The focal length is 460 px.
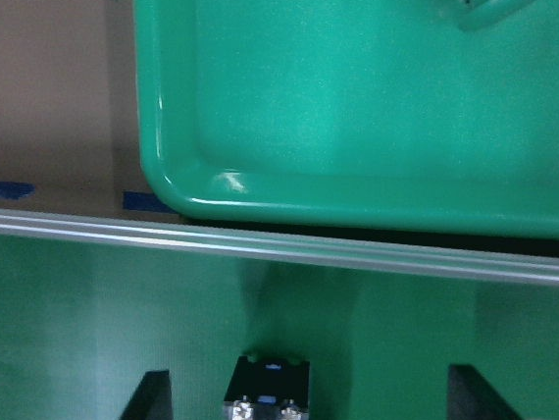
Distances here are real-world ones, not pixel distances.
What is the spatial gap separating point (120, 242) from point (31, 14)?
0.135m

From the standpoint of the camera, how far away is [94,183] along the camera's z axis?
243 mm

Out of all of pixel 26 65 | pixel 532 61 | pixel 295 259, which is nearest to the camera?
pixel 295 259

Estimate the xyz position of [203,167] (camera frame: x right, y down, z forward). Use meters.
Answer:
(-0.038, -0.022, 0.230)

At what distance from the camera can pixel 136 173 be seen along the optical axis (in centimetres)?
23.9

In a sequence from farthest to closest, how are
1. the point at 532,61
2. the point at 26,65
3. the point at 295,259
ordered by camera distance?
the point at 26,65 > the point at 532,61 > the point at 295,259

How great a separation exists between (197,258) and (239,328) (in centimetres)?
3.3

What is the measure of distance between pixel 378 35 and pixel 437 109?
0.145ft

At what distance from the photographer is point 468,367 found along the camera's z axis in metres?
0.140

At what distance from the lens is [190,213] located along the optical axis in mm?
217

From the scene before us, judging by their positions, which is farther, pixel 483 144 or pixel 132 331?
pixel 483 144

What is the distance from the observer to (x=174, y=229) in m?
0.185

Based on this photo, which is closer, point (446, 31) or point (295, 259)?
point (295, 259)

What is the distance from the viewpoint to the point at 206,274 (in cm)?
17.9

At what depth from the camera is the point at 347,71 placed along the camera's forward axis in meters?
0.216

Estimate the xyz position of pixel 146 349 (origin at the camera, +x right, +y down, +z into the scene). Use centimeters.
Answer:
(-5.5, 5.8, 18.8)

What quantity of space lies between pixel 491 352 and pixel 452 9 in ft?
0.484

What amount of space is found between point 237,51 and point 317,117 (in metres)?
0.049

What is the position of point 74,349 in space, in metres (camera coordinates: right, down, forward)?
(-0.087, 0.059, 0.191)

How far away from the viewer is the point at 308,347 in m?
0.182

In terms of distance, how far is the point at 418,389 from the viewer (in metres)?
0.181

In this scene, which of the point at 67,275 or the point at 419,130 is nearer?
the point at 67,275

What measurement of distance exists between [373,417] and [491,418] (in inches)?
3.08
